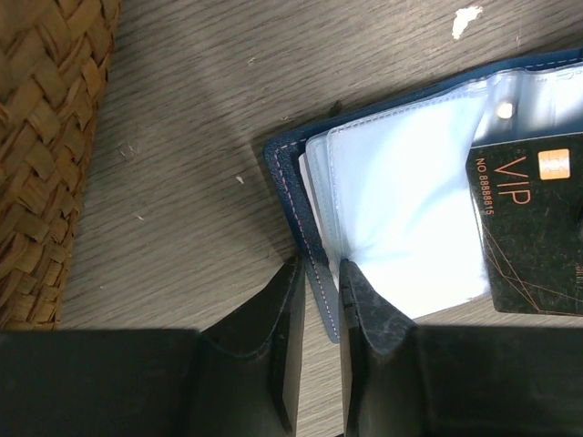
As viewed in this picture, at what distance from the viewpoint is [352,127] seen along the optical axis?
4.69 inches

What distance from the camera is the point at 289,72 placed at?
113 millimetres

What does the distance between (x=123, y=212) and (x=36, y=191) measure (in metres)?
0.053

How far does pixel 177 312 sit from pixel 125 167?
0.204 ft

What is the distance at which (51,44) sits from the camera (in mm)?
64

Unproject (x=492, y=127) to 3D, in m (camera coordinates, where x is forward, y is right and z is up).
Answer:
(0.123, 0.066, 0.030)

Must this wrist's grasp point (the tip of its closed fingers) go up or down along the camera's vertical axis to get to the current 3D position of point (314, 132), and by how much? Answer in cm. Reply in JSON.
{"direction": "up", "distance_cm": 4.5}

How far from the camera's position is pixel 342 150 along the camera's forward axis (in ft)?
0.400

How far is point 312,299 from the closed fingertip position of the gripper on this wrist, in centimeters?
2.1

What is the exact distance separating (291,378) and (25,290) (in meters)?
0.061

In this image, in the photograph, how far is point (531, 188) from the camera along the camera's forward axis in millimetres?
126

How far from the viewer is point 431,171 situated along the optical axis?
130mm

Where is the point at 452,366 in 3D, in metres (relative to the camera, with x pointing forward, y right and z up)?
(0.031, 0.013, -0.012)

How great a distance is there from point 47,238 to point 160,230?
0.147ft

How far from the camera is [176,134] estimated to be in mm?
119

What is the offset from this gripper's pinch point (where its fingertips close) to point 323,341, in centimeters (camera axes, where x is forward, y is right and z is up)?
(3.0, 0.5, -3.8)

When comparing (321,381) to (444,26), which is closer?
(444,26)

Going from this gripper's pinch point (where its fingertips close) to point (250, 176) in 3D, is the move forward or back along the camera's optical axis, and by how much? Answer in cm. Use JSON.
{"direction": "back", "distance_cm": 2.0}

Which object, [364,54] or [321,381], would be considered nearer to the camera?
[364,54]

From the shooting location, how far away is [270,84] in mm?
114

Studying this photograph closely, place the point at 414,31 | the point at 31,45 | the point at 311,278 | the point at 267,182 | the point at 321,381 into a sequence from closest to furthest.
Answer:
the point at 31,45 < the point at 414,31 < the point at 267,182 < the point at 311,278 < the point at 321,381

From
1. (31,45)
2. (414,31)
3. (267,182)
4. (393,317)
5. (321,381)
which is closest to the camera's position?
(31,45)

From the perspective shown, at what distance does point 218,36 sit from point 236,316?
7.2 centimetres

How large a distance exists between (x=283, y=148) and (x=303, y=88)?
0.062 feet

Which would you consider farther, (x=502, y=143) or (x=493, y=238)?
(x=493, y=238)

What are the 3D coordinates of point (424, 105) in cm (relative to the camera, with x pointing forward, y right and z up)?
(11.8, 4.1, 3.5)

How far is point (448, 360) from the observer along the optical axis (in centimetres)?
3.1
